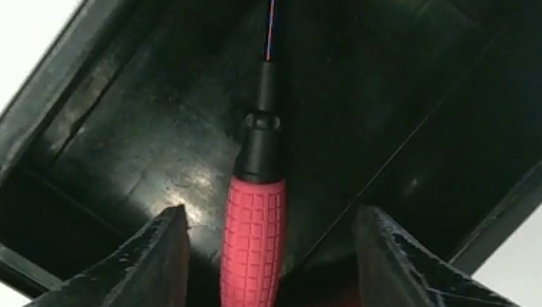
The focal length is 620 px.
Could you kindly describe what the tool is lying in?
It is lying in a black tray or shallow bin with raised edges.

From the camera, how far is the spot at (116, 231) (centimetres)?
23.4 centimeters.

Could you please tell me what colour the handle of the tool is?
The handle is a pinkish red.

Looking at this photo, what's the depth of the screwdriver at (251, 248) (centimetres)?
21.9 centimeters.

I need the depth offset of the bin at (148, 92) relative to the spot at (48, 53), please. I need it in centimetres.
5.5 centimeters.

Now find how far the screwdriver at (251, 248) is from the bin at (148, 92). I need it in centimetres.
6.6 centimeters.

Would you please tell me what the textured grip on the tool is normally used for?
It is normally used for holding the tool securely without it slipping in the hand.

